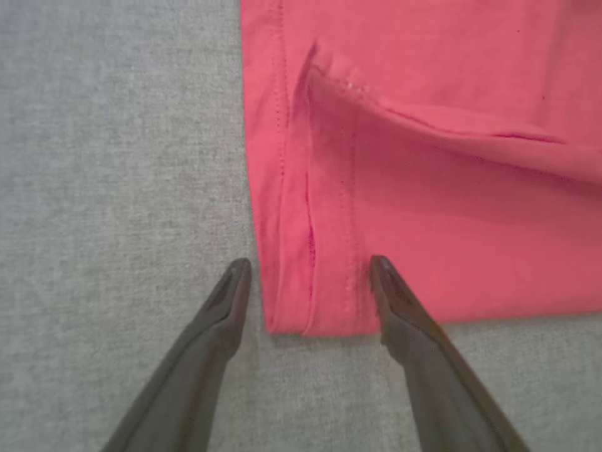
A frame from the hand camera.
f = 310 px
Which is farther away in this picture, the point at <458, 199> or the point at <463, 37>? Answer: The point at <463, 37>
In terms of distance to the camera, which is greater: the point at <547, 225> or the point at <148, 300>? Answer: The point at <547, 225>
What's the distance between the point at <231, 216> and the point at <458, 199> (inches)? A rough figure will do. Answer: 3 inches
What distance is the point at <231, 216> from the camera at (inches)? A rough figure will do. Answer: 4 inches
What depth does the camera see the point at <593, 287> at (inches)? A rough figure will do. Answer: 5 inches
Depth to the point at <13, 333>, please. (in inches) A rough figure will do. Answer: 3 inches
